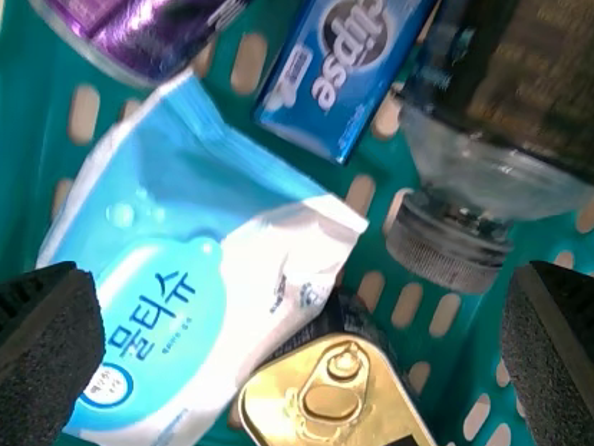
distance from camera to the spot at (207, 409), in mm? About 201 mm.
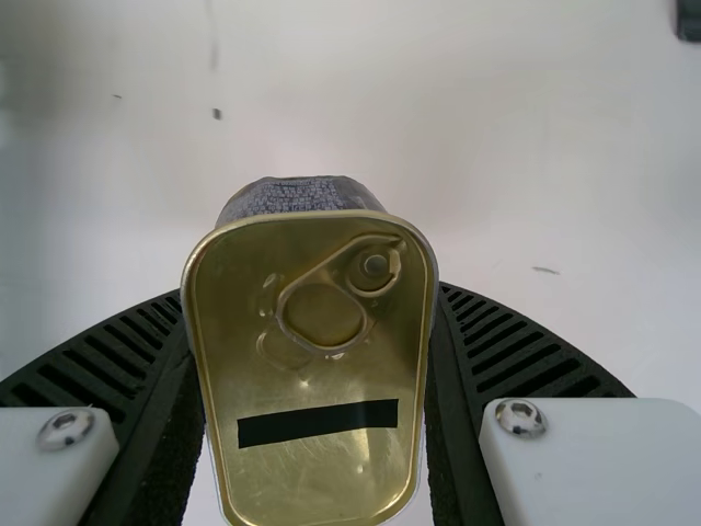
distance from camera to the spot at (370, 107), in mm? About 289 mm.
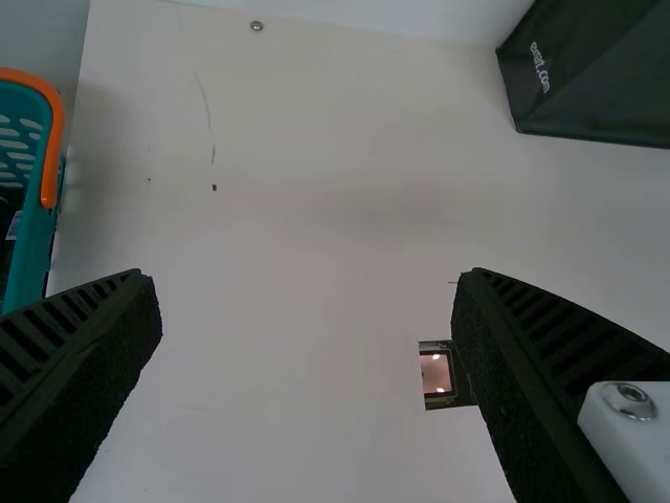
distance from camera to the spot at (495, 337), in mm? About 87 mm.
